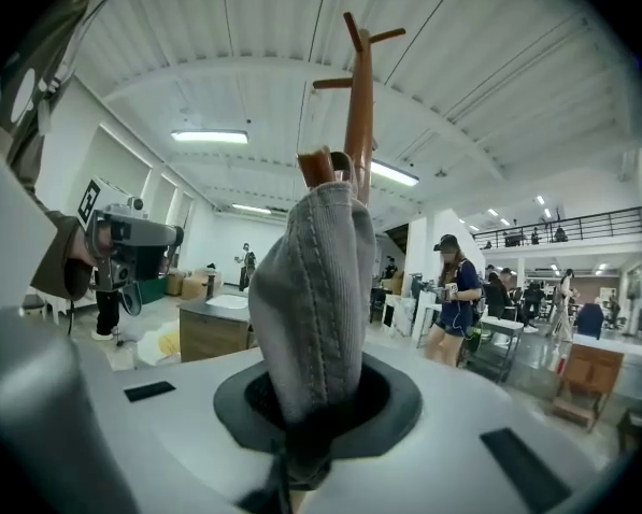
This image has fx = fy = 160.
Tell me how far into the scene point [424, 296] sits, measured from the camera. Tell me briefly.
Close to 9.1 ft.
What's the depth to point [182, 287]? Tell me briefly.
I'd say 9.8 ft.
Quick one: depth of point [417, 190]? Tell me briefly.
Approximately 9.2 ft.
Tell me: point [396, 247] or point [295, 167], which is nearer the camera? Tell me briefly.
Point [295, 167] sits closer.
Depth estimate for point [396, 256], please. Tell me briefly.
Close to 14.4 ft.
